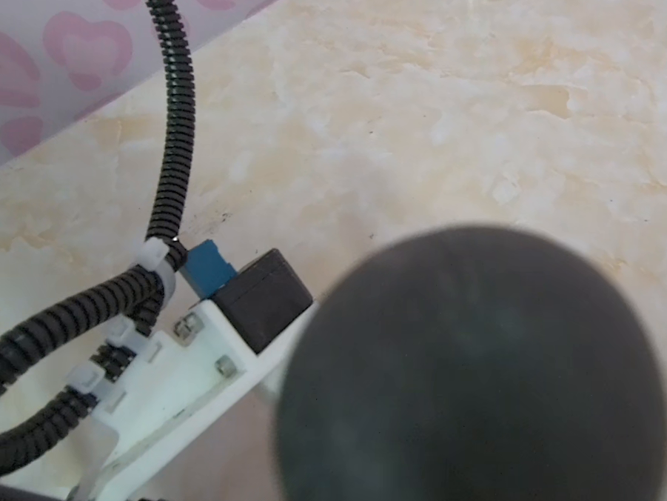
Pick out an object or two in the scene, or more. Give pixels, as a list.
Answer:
- orange-handled screwdriver [469,429]

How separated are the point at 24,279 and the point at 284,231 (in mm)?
157

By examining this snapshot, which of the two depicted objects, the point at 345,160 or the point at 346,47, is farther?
the point at 346,47

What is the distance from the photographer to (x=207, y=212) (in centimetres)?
34.6

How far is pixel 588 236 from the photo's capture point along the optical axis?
0.25 metres

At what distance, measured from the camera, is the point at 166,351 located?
0.623 ft

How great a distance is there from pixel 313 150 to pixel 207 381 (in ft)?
0.62

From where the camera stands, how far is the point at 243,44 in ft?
1.42

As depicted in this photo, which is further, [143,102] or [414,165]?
[143,102]

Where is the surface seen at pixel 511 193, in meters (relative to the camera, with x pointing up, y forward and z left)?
(0.031, 0.280, -0.106)

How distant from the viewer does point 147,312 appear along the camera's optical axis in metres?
0.19

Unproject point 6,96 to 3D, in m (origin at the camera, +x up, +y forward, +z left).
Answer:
(0.122, 0.483, 0.255)

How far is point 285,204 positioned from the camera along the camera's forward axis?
329mm

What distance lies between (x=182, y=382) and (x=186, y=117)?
0.307 feet

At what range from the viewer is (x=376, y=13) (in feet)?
1.34

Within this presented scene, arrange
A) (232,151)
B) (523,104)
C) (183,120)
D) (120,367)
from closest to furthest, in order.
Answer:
(120,367)
(183,120)
(523,104)
(232,151)

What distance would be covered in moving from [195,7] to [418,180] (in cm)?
32.5

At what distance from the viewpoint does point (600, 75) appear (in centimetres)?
30.4
